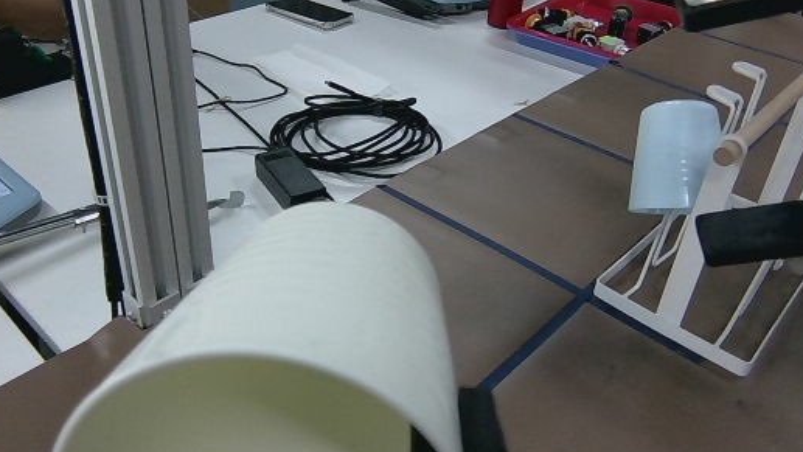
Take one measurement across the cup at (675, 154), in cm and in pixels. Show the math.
Actual span ≈ 9.1 cm
Edges: (667, 212), (683, 100)
Span in the image = √((683 − 667)² + (212 − 100)²) = 113 px
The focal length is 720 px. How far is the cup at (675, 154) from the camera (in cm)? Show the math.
Distance from the camera = focal length × actual span ÷ span in the image = 720 × 9.1 ÷ 113 = 58.0 cm
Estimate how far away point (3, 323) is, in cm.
64.4
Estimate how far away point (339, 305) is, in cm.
13.5
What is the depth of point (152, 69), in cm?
45.1
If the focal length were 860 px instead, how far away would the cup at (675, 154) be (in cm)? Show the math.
Distance from the camera = focal length × actual span ÷ span in the image = 860 × 9.1 ÷ 113 = 69.3 cm
